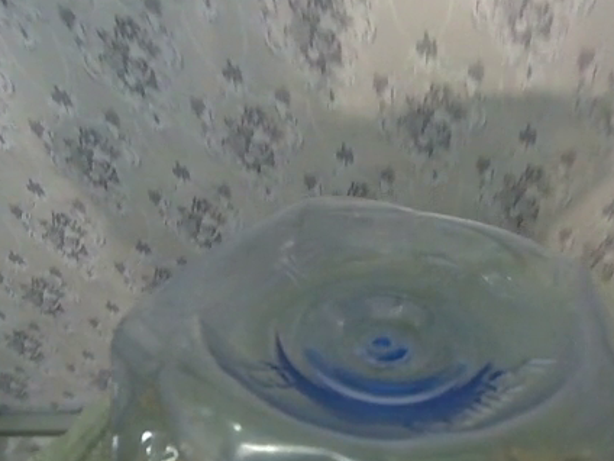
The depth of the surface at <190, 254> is 45.4 cm.
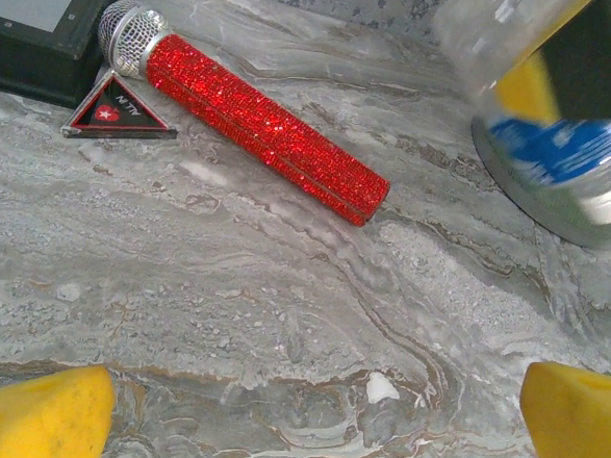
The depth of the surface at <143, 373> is 19.8 cm.
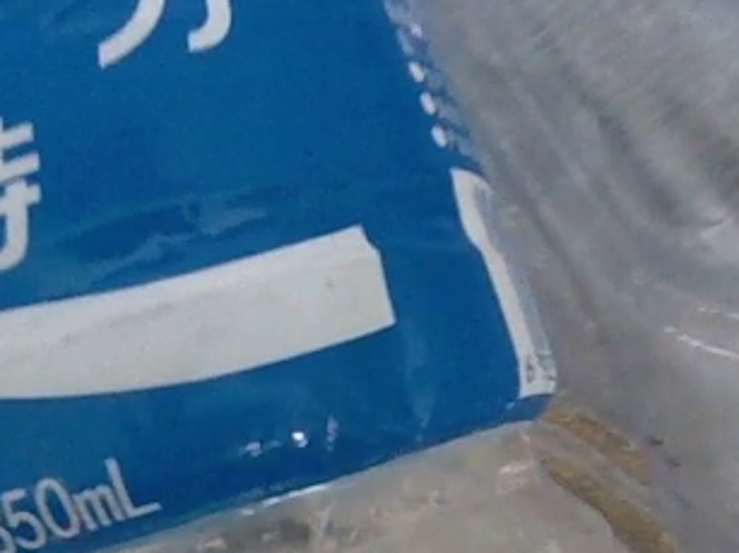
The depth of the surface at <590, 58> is 14.8 cm.
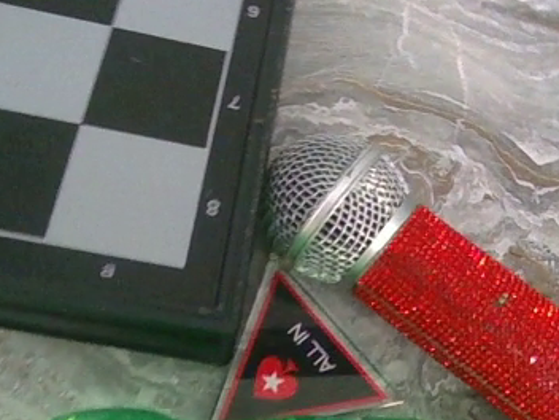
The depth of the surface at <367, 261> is 19.5 cm.
